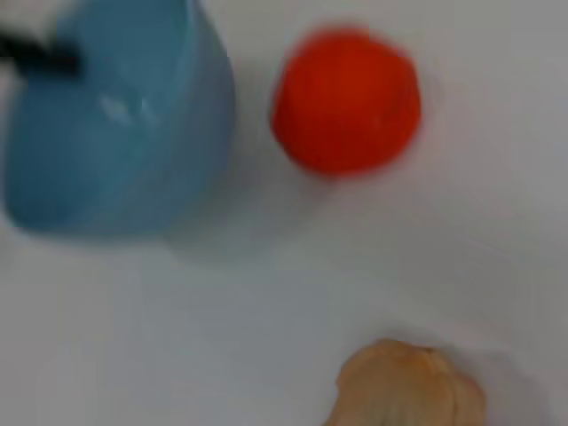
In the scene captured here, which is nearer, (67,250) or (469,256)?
(469,256)

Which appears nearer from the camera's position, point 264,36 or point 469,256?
point 469,256

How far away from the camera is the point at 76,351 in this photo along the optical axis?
360mm

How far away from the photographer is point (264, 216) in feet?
1.092

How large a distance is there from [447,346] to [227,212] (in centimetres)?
15.8

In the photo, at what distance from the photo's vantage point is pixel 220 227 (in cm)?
34.6

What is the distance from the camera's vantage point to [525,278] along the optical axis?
0.265 metres

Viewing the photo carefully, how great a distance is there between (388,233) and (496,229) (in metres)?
0.056

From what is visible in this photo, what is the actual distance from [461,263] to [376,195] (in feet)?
0.198

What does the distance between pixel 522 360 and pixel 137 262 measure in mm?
239

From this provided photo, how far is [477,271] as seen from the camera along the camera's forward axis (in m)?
0.274

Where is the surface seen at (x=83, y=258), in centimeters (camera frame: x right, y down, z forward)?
(-14.6, 3.1, 38.2)

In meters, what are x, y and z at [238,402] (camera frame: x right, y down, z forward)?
(-0.029, 0.104, 0.300)

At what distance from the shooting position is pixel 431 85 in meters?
0.319

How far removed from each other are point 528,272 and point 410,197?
0.071 meters

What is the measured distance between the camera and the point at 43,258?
39.7 centimetres

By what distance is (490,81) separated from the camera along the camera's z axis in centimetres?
31.0

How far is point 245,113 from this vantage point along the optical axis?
36.8 cm

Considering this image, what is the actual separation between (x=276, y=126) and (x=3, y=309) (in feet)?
0.817

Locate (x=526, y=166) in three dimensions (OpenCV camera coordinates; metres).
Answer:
(0.124, -0.025, 0.283)
